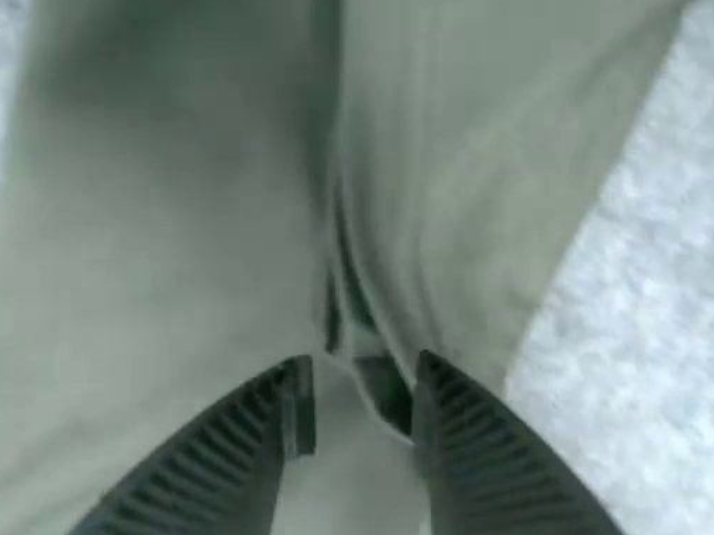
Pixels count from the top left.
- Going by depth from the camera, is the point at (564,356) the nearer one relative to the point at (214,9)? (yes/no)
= no
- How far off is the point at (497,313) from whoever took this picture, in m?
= 0.178
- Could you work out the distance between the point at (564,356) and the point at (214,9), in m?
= 0.135
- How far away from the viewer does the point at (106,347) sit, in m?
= 0.188
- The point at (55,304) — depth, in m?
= 0.183
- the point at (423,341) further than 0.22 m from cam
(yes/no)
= no
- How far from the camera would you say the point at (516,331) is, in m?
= 0.184
